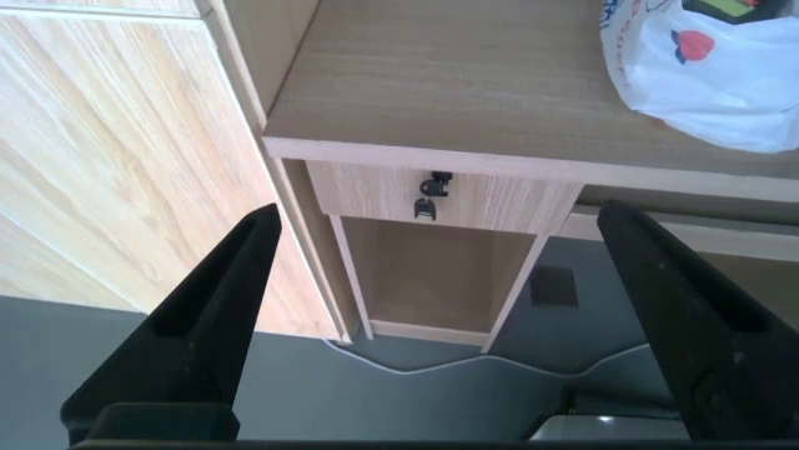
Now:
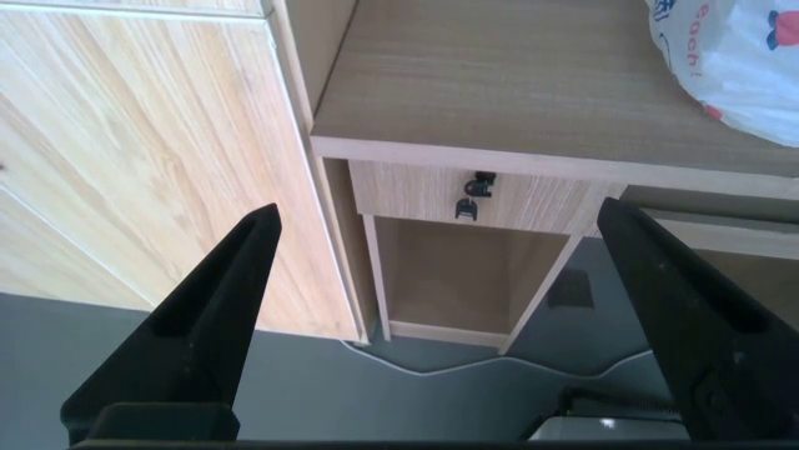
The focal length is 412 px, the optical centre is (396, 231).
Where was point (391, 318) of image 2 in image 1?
[371, 317]
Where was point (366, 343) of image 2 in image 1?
[348, 342]
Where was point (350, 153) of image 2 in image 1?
[304, 153]
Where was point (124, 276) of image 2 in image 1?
[101, 277]
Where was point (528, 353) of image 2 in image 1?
[510, 351]
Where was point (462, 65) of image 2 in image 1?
[420, 64]
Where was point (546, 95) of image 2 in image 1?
[502, 94]
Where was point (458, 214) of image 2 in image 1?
[417, 214]
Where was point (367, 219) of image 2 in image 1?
[334, 219]
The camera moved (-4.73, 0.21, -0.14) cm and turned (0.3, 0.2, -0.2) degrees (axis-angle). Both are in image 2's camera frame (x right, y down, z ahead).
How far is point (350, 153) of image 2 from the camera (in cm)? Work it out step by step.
In image 1: (304, 153)
Lens distortion: small
With the camera's turn undone = (304, 153) rotated by (-0.3, -0.2, 0.2) degrees = (303, 155)
Disparity in x = 303 − 350 = -47 px
Pixels from centre = 303 − 396 = -93 px
Depth = (focal length × move right − pixels from centre × move ahead) ÷ disparity = (412 × (-4.73) − (-93) × (-0.14)) ÷ (-47) = (-1948.76 − 13.02) ÷ (-47) = -1961.78 ÷ (-47) = 41.7 cm
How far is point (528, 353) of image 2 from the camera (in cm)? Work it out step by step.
In image 1: (510, 351)
Lens distortion: small
With the camera's turn undone = (510, 351) rotated by (-0.3, -0.2, 0.2) degrees = (508, 354)
Disparity in x = 508 − 528 = -20 px
Pixels from centre = 508 − 396 = 112 px
Depth = (focal length × move right − pixels from centre × move ahead) ÷ disparity = (412 × (-4.73) − 112 × (-0.14)) ÷ (-20) = (-1948.76 − (-15.68)) ÷ (-20) = -1933.08 ÷ (-20) = 96.7 cm
